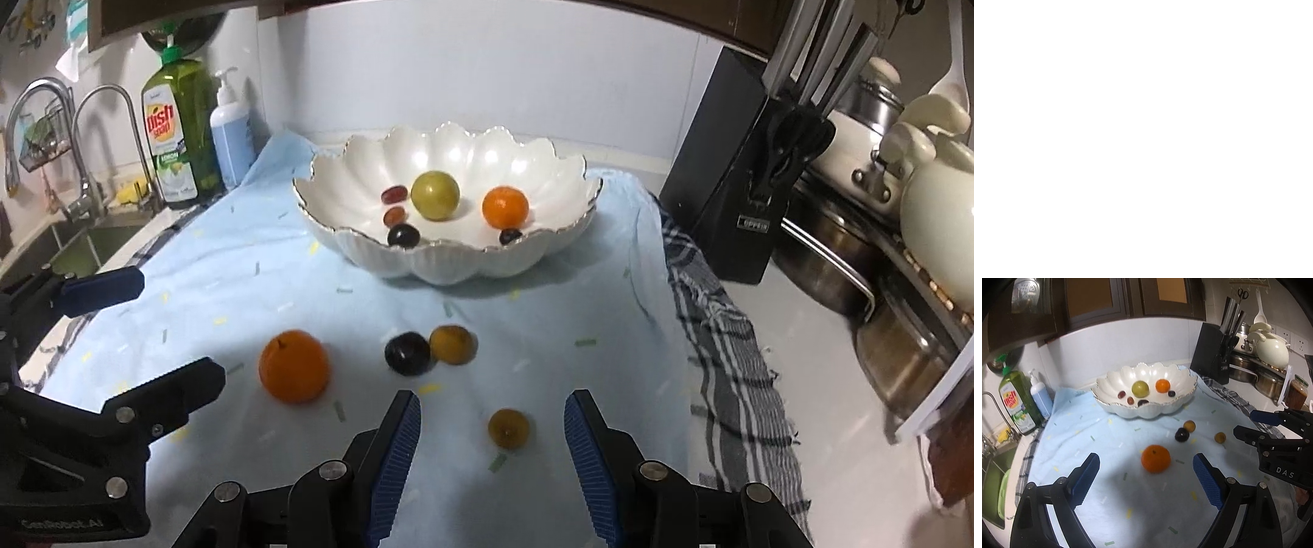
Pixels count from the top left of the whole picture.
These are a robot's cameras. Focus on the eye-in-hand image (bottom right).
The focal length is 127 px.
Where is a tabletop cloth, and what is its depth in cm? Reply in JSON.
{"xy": [1085, 435], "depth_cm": 26.5}
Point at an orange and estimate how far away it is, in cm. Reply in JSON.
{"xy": [1156, 458], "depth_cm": 17.8}
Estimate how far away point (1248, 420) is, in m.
0.227
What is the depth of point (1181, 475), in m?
0.179
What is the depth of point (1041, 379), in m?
0.323
